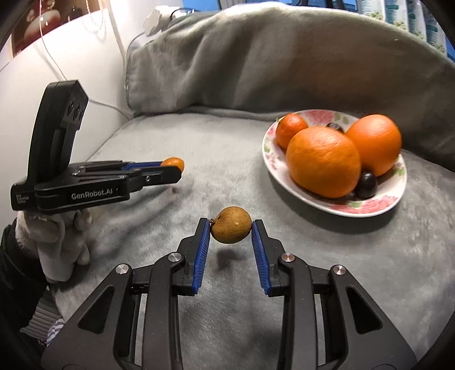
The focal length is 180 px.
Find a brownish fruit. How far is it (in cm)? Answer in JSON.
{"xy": [231, 226], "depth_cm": 11.2}
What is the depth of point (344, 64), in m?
0.158
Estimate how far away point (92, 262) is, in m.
0.145
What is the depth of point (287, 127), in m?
0.170
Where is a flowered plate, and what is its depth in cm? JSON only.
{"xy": [272, 156], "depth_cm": 18.0}
